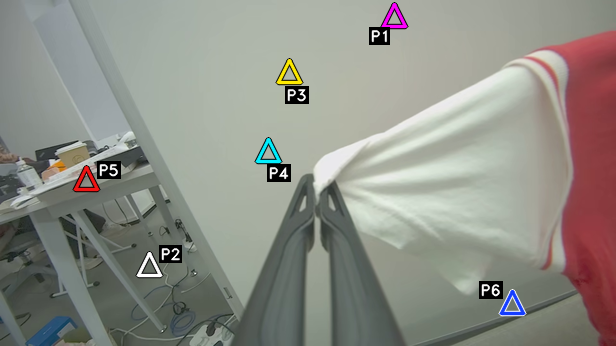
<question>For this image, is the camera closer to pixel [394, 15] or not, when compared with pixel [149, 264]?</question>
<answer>yes</answer>
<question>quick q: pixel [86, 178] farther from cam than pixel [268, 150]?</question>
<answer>yes</answer>
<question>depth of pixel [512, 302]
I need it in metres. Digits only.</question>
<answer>0.516</answer>
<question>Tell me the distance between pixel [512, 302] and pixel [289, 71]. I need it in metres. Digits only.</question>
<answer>0.701</answer>
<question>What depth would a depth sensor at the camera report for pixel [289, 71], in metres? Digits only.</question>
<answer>0.368</answer>
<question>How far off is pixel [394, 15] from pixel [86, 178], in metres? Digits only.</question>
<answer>0.705</answer>
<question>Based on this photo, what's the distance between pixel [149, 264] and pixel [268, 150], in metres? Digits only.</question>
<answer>1.803</answer>
